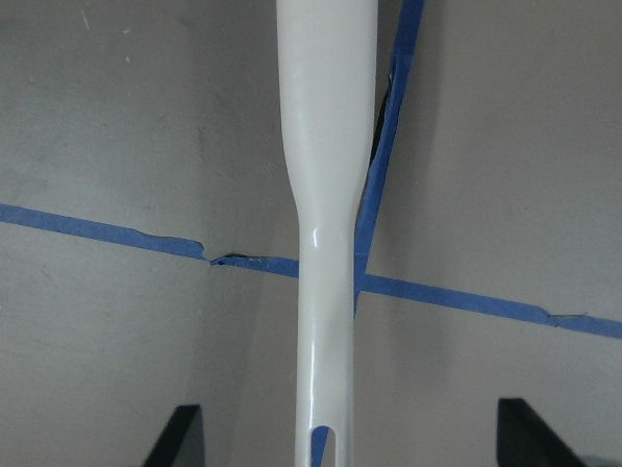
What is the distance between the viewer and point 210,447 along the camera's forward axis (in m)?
0.294

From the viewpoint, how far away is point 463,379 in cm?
27.5

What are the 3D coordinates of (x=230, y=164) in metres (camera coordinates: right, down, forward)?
(-0.041, -0.036, 0.250)

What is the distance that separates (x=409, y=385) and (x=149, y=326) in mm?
153

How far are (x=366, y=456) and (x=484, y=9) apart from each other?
0.252 metres

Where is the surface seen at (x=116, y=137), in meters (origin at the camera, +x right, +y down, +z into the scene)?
(-0.100, -0.050, 0.250)

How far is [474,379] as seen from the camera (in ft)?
0.902

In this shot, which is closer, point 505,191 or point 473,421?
point 505,191

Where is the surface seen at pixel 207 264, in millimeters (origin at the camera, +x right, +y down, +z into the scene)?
(-56, 17, 265)

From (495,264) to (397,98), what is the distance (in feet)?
0.333

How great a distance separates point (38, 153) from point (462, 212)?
0.734 feet

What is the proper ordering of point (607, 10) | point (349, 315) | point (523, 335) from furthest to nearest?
1. point (523, 335)
2. point (607, 10)
3. point (349, 315)

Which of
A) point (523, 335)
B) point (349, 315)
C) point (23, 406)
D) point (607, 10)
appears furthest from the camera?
point (23, 406)

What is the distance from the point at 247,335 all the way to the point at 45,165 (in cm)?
14.1

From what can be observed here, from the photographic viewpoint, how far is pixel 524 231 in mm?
253

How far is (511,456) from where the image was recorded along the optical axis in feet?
0.443

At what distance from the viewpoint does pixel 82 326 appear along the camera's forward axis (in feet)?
0.909

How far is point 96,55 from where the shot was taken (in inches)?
9.45

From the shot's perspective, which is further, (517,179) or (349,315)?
(517,179)

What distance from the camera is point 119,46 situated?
0.238 meters

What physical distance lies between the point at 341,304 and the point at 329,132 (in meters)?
0.069

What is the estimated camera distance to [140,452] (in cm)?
29.7

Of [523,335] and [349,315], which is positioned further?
[523,335]
